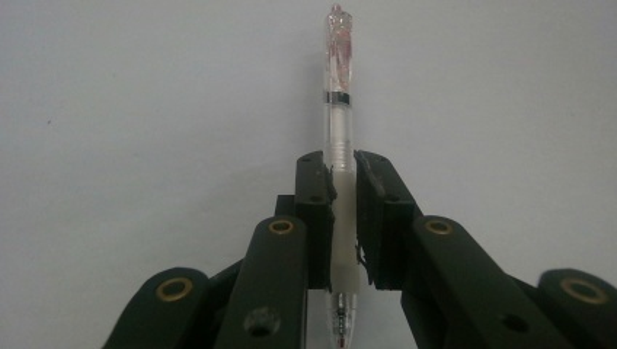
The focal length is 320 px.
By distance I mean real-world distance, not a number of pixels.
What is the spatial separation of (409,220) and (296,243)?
3.0cm

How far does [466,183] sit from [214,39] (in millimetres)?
145

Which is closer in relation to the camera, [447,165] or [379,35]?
[447,165]

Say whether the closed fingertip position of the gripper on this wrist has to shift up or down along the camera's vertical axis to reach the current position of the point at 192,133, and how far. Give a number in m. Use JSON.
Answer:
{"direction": "up", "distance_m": 0.020}

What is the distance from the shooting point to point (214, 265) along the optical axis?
0.112m

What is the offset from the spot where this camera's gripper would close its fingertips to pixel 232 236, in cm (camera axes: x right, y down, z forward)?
(-3.8, 2.1, 0.6)

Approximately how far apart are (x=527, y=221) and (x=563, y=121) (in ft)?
0.241

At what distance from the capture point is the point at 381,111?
15.7cm

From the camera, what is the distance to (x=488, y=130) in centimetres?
16.0

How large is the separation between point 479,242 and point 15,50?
226mm

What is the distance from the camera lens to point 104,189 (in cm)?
12.0

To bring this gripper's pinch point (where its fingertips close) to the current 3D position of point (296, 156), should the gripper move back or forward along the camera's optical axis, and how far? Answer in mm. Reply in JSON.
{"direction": "forward", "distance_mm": 26}

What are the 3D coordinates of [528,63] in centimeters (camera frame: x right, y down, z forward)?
(13.4, -6.8, 19.1)

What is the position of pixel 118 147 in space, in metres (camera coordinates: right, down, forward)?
(-0.078, -0.011, 0.129)

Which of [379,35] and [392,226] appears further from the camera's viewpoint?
[379,35]

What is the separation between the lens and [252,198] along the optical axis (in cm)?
12.6

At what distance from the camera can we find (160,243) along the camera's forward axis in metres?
0.113

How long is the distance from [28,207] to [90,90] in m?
0.057

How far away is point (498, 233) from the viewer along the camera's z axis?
132 millimetres

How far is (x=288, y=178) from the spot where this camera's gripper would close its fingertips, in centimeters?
2.8

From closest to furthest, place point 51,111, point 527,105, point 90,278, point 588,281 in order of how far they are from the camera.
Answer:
point 588,281 → point 90,278 → point 51,111 → point 527,105

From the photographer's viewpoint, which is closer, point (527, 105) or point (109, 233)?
point (109, 233)

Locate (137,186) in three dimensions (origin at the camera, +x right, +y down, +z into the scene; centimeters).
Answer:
(-6.7, 0.5, 12.2)

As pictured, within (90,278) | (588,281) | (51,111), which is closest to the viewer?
(588,281)

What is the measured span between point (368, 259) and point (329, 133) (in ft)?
0.148

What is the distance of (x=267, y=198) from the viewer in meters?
0.127

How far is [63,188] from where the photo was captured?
118 millimetres
